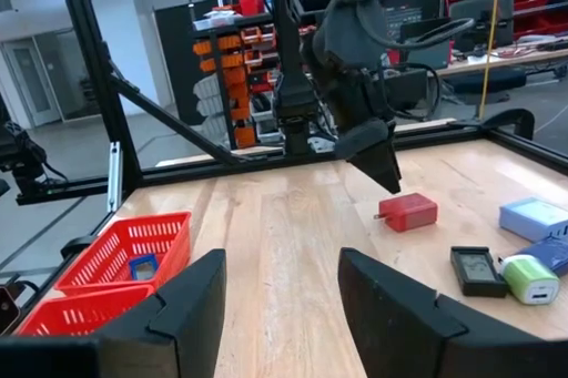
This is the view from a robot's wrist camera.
If someone looked at this image through the back of the sheet, on which side of the light blue block located at (x=531, y=217) would they see the red block located at (x=408, y=211), left or right?
=> Right.
Which way should the light blue block located at (x=531, y=217) be pushed to move it toward the nearest side edge of the photo, left or right?
=> Right.
To measure how far the red block located at (x=408, y=211) is from the gripper, holding the tape's zero end at the gripper, which way would the tape run as seen from the camera, left or right?
=> Right.
